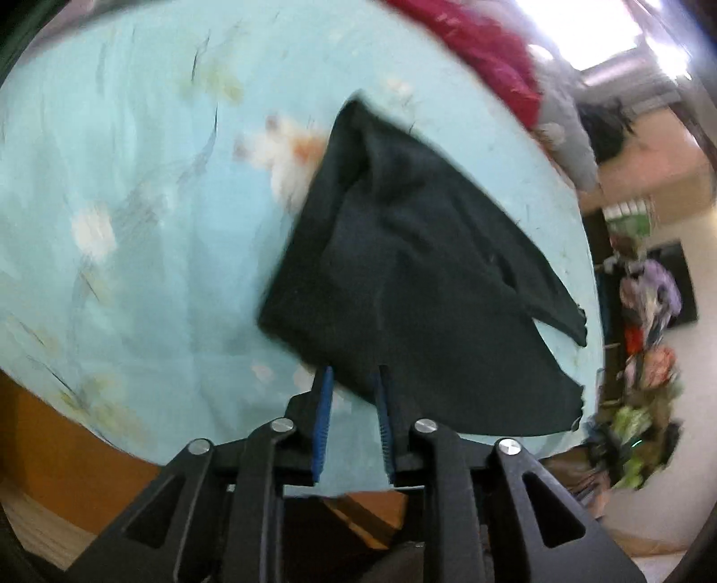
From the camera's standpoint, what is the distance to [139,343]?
12.1 cm

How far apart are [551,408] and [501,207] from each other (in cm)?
36.4

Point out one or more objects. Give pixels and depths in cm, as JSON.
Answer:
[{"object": "bed", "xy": [135, 202], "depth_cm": 12.7}]

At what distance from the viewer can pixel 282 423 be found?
0.076 meters

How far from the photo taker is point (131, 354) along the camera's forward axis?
0.117 m

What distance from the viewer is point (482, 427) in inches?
10.37

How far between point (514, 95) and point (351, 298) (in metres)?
0.973

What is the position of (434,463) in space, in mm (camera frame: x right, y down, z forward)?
(20, 42, 60)

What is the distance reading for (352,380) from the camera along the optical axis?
19.0 cm

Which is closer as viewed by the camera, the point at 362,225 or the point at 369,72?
the point at 362,225

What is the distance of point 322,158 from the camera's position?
0.214 metres

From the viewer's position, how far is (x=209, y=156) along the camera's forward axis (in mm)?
160

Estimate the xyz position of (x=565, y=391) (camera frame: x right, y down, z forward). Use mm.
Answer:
(422, 182, 410)

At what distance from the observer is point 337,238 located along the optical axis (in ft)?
0.651

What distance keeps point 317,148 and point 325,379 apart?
19.9 cm

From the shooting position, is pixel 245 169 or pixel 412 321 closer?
pixel 245 169

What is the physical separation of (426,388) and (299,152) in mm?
228

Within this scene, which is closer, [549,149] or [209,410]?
[209,410]
